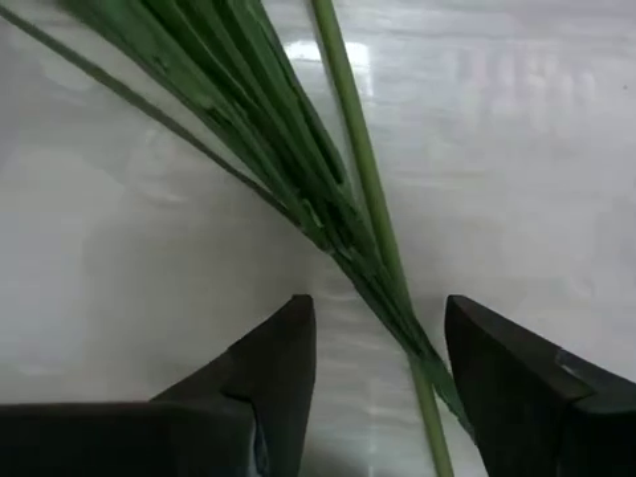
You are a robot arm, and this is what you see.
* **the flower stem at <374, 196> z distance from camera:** 101 mm
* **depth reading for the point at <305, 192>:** 100 mm
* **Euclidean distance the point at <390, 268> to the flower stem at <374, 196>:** 18 mm
